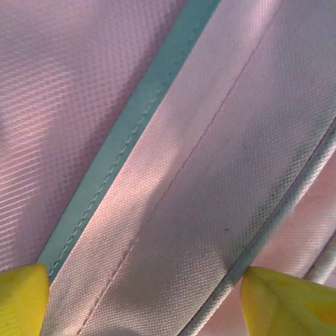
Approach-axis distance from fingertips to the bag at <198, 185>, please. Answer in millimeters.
15 millimeters in the pointing direction.
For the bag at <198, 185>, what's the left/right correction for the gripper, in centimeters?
Maybe 1.8 centimeters right.
